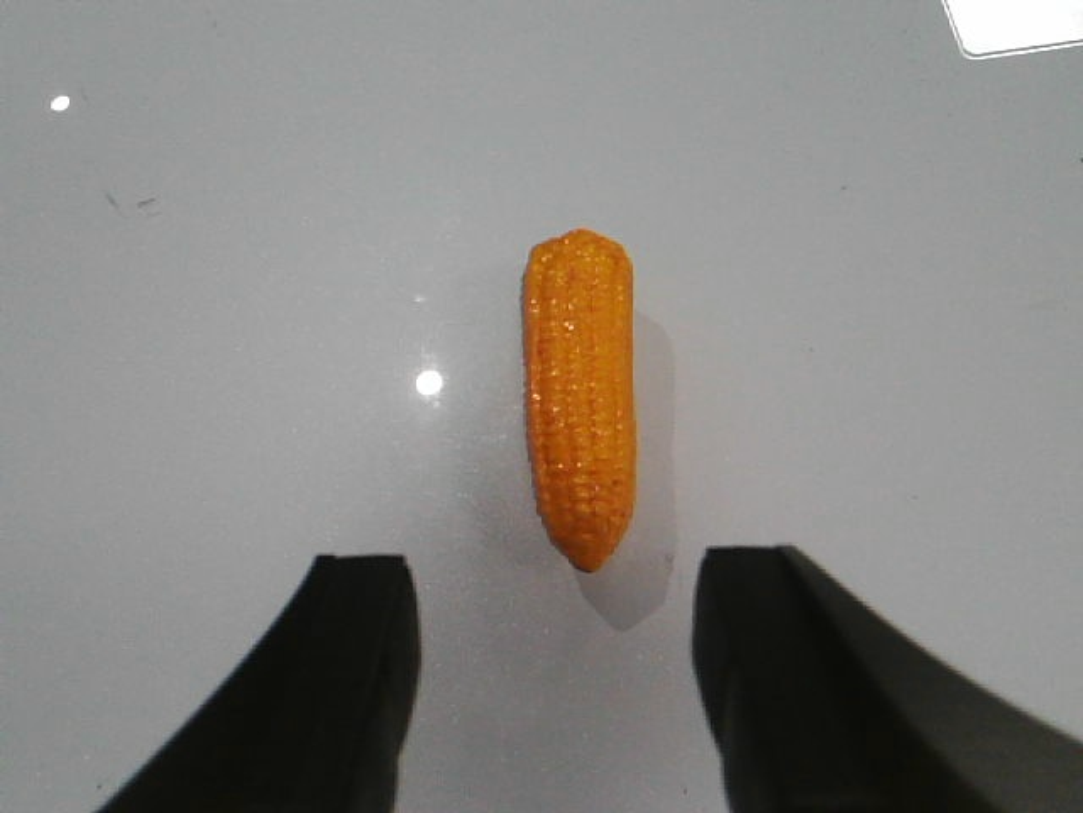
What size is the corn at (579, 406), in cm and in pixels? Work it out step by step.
True size ≈ 13.4 cm
Endpoints: (576, 231), (583, 569)
Apparent size = sqrt((583 - 576)^2 + (569 - 231)^2) = 338 px
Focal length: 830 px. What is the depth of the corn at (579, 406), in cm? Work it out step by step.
Distance from the camera = focal length * true size / apparent size = 830 * 13.4 / 338 = 32.9 cm
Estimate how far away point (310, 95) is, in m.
0.460
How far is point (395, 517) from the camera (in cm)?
33.7
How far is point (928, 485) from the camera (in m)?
0.309
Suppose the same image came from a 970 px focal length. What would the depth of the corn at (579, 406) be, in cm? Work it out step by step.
Distance from the camera = focal length * true size / apparent size = 970 * 13.4 / 338 = 38.5 cm
